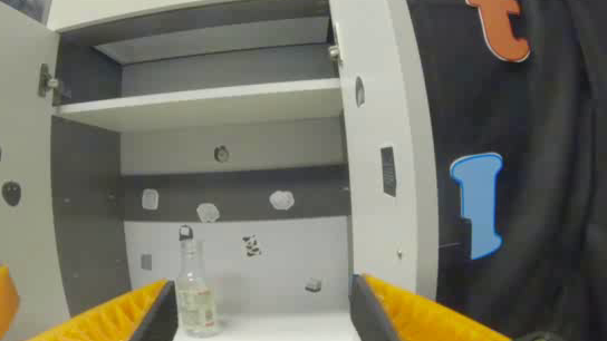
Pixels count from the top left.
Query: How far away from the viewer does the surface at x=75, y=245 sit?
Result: 52.0 centimetres.
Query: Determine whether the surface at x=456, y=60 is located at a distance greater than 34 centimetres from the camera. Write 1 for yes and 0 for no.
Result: 1
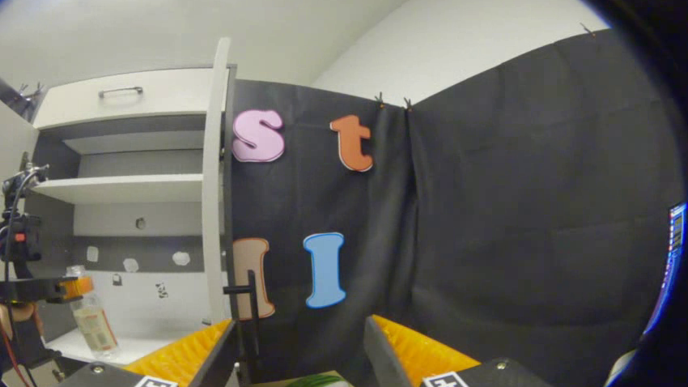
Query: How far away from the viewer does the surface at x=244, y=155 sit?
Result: 80.8 centimetres.
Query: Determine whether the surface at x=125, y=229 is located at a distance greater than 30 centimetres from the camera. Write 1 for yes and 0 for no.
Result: 1
